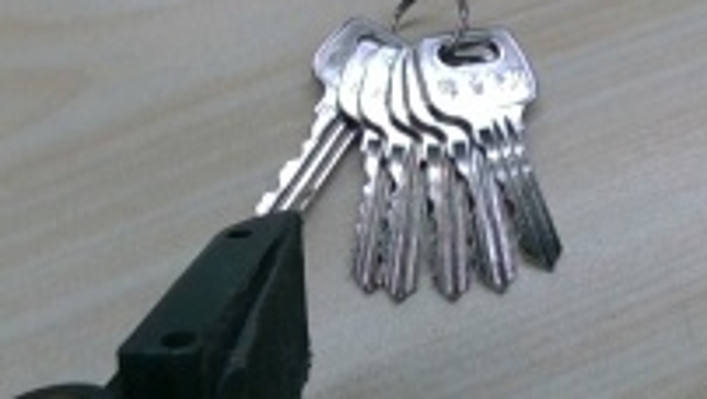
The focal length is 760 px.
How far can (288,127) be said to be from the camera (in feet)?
0.512

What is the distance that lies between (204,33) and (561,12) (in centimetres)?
7.7

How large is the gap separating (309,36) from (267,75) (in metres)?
0.013

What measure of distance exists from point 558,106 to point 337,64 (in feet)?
0.152

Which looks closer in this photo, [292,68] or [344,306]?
[344,306]

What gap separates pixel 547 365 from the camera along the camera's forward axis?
131 millimetres

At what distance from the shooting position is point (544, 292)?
0.136 metres

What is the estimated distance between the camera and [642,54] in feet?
0.509

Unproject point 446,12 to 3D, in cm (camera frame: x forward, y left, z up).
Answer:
(16.4, -2.0, 4.1)

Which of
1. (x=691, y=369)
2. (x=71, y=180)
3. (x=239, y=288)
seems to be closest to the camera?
(x=239, y=288)

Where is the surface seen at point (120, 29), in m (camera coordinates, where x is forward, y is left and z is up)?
(0.170, 0.049, 0.036)

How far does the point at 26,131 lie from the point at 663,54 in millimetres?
131

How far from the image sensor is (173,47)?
16.7cm

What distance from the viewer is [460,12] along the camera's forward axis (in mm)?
164

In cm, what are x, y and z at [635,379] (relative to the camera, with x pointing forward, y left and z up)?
(12.8, -5.0, -3.2)

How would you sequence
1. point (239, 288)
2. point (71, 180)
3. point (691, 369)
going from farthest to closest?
point (71, 180), point (691, 369), point (239, 288)

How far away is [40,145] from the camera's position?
0.525ft

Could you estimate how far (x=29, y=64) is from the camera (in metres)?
0.169

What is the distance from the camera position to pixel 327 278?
0.142m

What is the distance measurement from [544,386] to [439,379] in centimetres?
1.8

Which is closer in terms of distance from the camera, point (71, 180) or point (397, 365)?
point (397, 365)

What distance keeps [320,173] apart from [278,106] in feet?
0.058

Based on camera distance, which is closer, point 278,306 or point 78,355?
point 278,306
